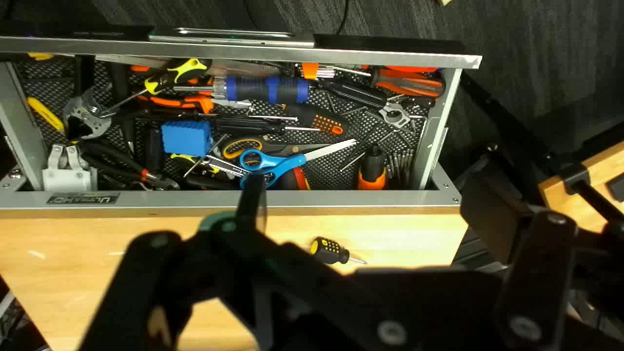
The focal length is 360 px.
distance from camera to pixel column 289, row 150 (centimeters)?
Somewhere near 63 centimeters.

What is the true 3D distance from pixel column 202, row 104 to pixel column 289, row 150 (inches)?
Estimated: 6 inches.

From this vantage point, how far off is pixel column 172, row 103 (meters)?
Its depth is about 0.55 meters.

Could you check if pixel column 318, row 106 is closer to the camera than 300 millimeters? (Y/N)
N.

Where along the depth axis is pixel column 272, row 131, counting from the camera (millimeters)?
Close to 600 millimeters.

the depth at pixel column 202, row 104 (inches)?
The depth is 22 inches.

